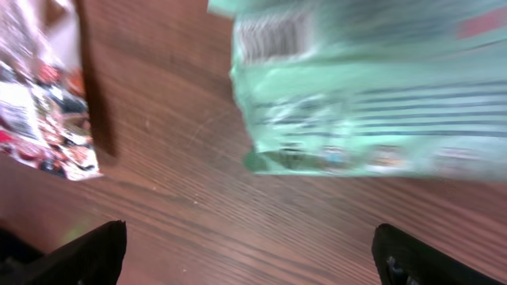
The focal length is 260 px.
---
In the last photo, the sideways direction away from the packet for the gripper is right.
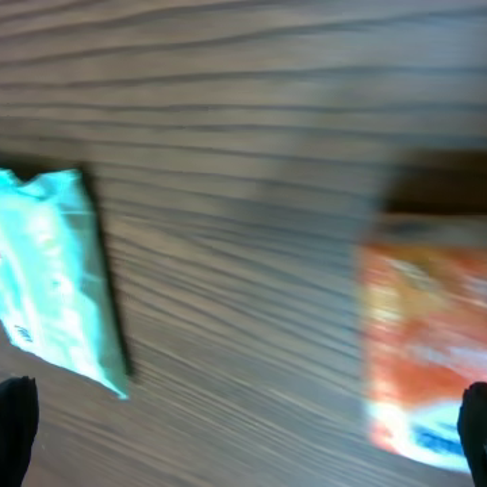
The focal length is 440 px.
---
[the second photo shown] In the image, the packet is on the right.
